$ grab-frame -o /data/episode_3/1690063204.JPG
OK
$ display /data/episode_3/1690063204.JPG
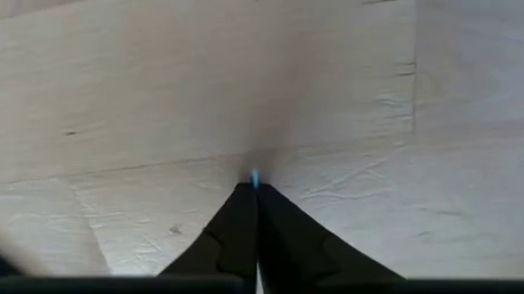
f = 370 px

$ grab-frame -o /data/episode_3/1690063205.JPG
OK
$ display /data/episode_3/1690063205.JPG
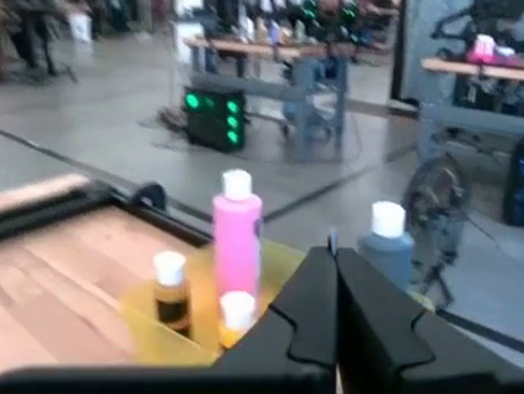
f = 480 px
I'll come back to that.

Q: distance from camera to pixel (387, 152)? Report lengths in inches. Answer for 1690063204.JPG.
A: 3.9 inches
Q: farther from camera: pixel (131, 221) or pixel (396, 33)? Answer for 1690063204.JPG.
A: pixel (131, 221)
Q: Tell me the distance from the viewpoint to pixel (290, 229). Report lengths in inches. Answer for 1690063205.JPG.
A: 104.2 inches
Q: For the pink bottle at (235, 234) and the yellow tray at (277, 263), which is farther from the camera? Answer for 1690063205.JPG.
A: the yellow tray
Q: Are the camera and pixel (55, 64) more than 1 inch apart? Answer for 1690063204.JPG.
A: yes
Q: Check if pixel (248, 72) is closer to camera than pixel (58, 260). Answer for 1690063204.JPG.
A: yes
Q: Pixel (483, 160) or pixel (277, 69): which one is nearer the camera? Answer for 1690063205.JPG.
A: pixel (483, 160)
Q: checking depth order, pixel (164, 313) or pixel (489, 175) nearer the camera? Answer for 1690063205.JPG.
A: pixel (164, 313)
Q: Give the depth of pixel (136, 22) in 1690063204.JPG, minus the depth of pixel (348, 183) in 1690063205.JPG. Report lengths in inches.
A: -126.8 inches
